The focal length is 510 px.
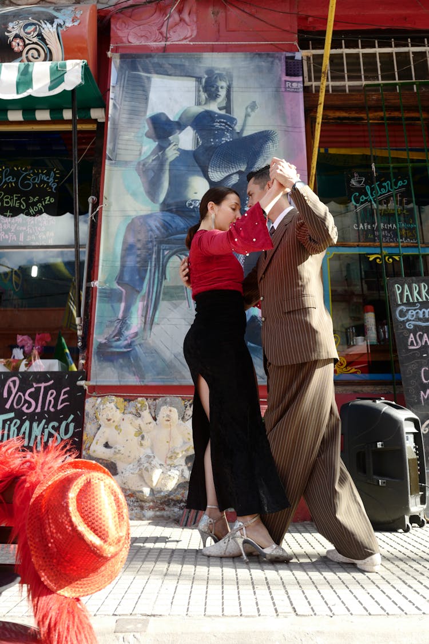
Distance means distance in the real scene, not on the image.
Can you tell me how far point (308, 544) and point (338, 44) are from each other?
176 inches

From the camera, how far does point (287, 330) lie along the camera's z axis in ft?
7.72

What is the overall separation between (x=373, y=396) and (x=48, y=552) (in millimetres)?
3673

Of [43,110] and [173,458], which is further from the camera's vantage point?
[43,110]

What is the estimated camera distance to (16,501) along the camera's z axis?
81cm

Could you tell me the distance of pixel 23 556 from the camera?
788 mm

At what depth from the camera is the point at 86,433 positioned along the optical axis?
3.69 m

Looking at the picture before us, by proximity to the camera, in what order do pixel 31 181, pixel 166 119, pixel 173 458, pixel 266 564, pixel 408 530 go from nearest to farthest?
pixel 266 564 → pixel 408 530 → pixel 173 458 → pixel 166 119 → pixel 31 181

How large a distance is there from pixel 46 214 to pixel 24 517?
4812 mm

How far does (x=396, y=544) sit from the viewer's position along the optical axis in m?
2.66

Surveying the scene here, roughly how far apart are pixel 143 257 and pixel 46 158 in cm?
210

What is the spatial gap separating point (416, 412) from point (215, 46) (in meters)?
3.48

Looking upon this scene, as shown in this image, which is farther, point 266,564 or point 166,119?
point 166,119

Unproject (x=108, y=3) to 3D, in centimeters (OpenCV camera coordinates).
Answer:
(-96, -289, 460)

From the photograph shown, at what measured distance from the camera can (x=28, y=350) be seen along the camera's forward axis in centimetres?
503

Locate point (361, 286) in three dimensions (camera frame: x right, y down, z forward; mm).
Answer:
(1380, -333, 4754)

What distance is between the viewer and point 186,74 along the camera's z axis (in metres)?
4.36

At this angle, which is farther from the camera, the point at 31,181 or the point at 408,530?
the point at 31,181

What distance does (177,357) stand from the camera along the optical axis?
3.83 metres

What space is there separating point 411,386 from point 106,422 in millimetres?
2279

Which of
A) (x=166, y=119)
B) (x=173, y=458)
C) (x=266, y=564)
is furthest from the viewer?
(x=166, y=119)

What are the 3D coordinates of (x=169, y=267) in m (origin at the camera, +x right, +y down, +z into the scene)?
(-0.36, -0.44, 4.01)

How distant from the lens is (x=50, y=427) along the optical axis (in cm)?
378
